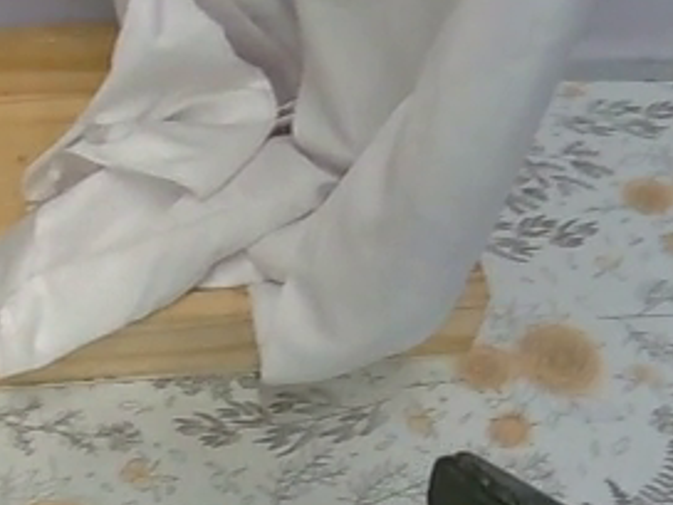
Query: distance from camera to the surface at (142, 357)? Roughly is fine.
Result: Roughly 0.48 meters from the viewpoint.
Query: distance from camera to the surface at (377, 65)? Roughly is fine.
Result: Roughly 0.43 meters from the viewpoint.
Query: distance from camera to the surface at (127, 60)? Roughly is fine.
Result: Roughly 0.47 meters from the viewpoint.
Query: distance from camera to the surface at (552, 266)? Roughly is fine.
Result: Roughly 0.58 meters from the viewpoint.
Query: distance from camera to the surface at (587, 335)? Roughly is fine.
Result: Roughly 0.55 meters from the viewpoint.
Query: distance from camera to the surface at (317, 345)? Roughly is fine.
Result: Roughly 0.41 meters from the viewpoint.
